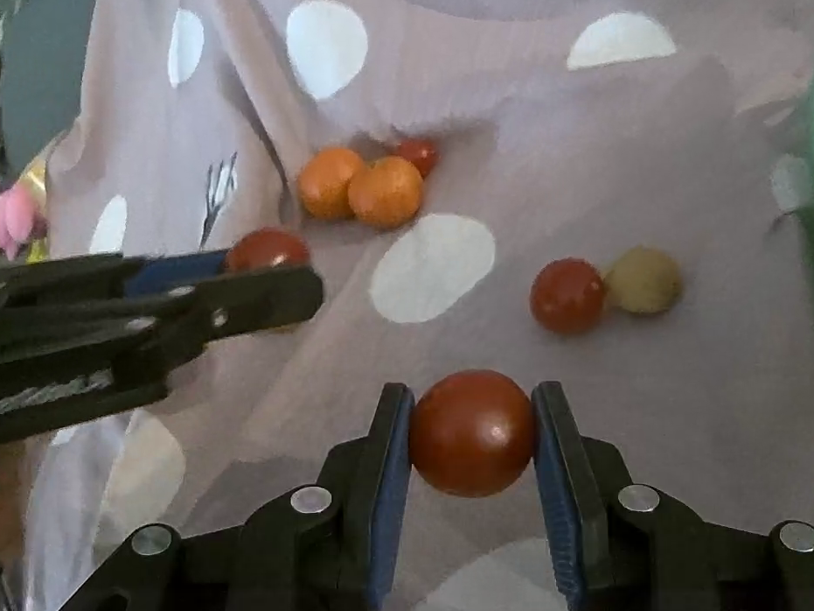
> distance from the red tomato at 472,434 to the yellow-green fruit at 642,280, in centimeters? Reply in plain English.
A string stretched from the red tomato at 472,434 to the yellow-green fruit at 642,280 would measure 10.5 cm.
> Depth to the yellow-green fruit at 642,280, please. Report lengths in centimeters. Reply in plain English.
The z-distance from the camera to the yellow-green fruit at 642,280 is 18.4 cm.
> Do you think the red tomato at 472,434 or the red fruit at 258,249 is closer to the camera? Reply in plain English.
Of the red tomato at 472,434 and the red fruit at 258,249, nearest the camera position is the red tomato.
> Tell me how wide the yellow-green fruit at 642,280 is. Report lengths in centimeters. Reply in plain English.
The width of the yellow-green fruit at 642,280 is 2.8 cm.
